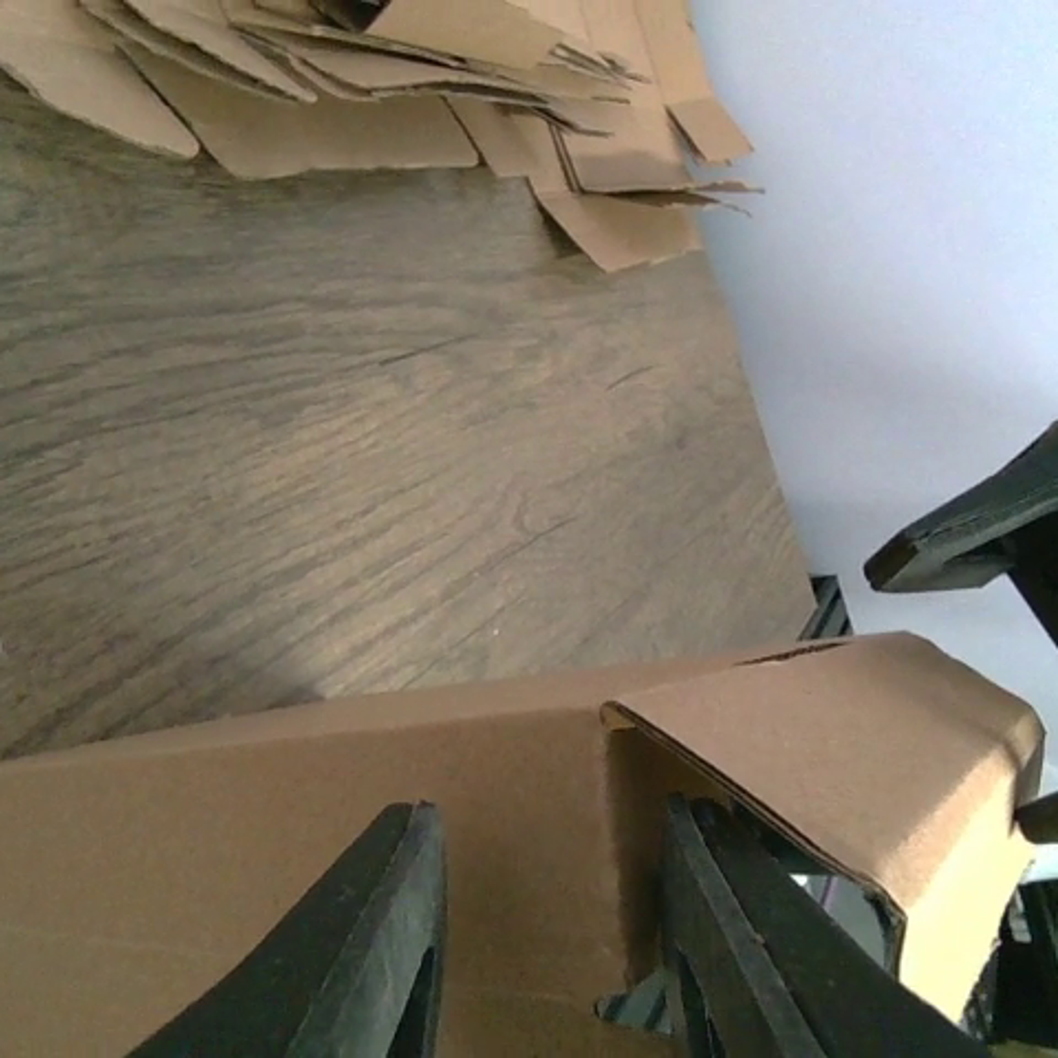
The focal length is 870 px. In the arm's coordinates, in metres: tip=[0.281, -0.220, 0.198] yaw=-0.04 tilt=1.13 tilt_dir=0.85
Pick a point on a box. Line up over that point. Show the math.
Box: pixel (89, 882)
Spot straight below the gripper: (533, 851)
Offset right in the picture: about -0.001 m
Offset up in the picture: about -0.005 m
Picture right, in the arm's axes = (cos(yaw), sin(yaw)) = (cos(-0.04), sin(-0.04)) = (0.999, -0.040)
Picture up, in the arm's axes = (-sin(yaw), cos(yaw)) = (0.040, 0.999)
Move = offset right * picture right + offset up * picture up = -0.001 * (0.999, -0.040) + (-0.005) * (0.040, 0.999) = (-0.001, -0.005) m
New position = tip + move = (0.281, -0.220) + (-0.001, -0.005) = (0.280, -0.225) m
Length of the move = sqrt((-0.001)^2 + (-0.005)^2) = 0.005 m
Lined up to begin with (within 0.02 m)? 0.005 < 0.02, so yes
